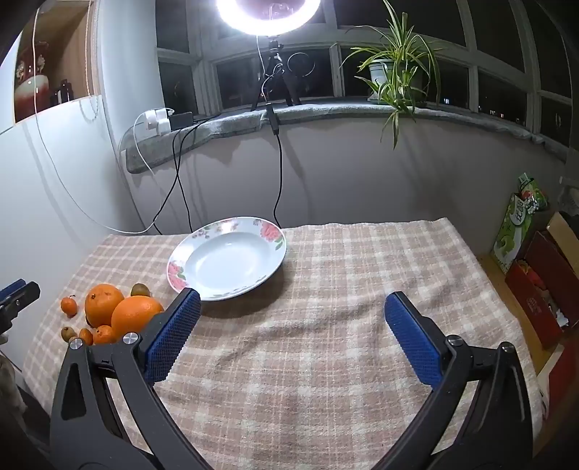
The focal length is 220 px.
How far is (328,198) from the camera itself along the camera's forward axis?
20.45 inches

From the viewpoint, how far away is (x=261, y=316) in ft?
0.802

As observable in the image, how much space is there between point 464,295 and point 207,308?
334 millimetres

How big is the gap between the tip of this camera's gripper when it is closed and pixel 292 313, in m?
0.125

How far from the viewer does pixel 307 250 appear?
1.106 feet

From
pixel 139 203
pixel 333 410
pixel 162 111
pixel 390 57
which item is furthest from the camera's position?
pixel 139 203

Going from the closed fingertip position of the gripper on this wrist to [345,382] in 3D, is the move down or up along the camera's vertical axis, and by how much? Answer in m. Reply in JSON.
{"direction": "down", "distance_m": 0.105}

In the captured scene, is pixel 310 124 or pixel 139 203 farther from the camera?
pixel 139 203

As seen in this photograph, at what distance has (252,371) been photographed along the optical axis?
184 mm

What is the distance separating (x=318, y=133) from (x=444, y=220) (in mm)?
306

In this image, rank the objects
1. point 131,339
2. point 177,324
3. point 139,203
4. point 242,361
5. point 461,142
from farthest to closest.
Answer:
1. point 139,203
2. point 461,142
3. point 242,361
4. point 177,324
5. point 131,339

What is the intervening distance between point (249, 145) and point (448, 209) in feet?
1.761

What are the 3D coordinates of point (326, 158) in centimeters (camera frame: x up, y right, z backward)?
(15.1, 7.7, -46.6)

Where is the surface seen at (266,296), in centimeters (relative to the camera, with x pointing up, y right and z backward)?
(-8.6, -3.0, -27.0)

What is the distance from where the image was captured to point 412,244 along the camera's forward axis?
313 mm

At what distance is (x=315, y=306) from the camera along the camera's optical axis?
245 millimetres

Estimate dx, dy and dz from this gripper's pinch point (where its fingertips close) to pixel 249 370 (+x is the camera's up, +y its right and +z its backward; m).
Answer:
(-0.104, -0.042, -0.056)

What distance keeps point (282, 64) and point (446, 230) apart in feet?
1.630

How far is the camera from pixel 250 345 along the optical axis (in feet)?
0.692

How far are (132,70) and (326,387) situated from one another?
3.028 ft

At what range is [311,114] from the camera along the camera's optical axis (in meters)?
0.411

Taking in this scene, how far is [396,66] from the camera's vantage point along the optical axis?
27.0 centimetres

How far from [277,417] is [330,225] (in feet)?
1.006

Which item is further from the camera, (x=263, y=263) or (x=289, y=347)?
(x=263, y=263)

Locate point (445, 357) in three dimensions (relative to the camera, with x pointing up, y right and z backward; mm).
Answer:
(-46, 54, -54)

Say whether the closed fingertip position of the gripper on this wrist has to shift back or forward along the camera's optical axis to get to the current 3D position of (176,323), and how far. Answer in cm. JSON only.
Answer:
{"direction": "back", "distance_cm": 5.0}

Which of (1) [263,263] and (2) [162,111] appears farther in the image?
(2) [162,111]
